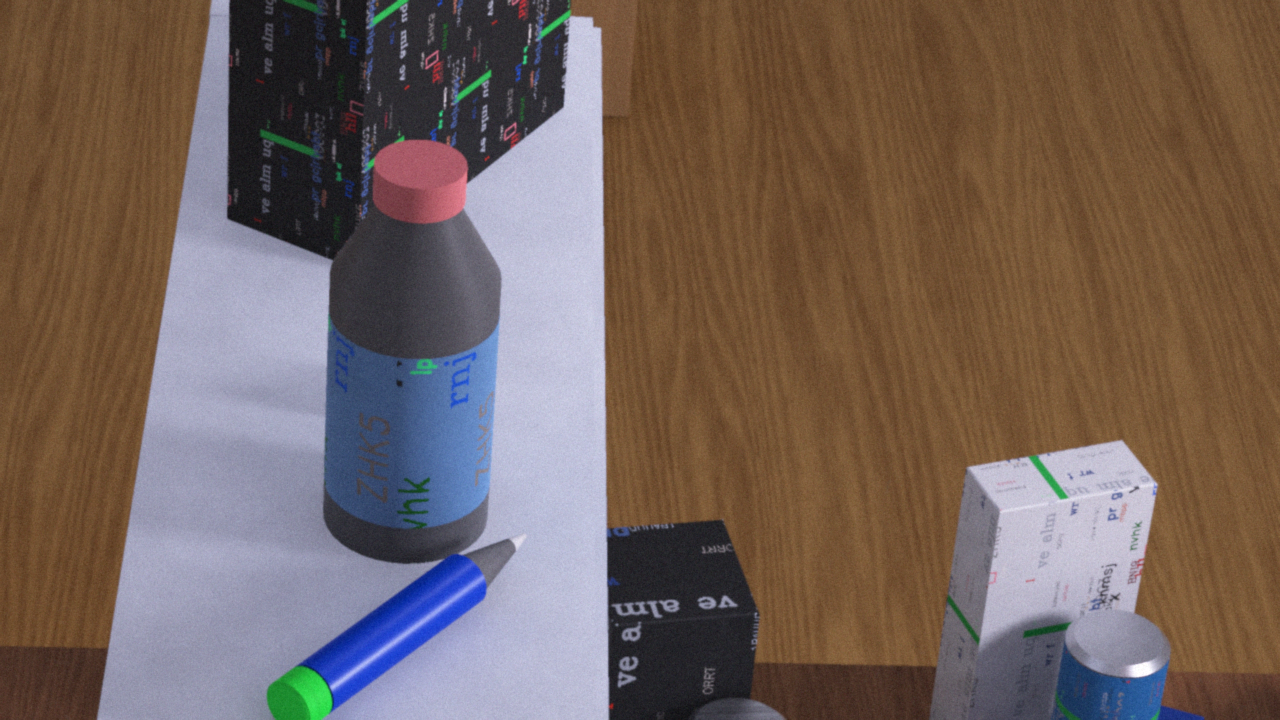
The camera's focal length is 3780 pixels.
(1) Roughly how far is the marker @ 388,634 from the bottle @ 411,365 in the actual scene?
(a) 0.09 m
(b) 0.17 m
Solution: a
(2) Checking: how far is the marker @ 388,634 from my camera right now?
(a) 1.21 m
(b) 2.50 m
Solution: a
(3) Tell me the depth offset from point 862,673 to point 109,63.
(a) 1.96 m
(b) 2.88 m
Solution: a
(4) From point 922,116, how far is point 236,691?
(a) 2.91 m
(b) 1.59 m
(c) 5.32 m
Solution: a
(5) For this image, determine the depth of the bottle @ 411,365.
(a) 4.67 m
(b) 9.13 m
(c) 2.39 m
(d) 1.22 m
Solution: d
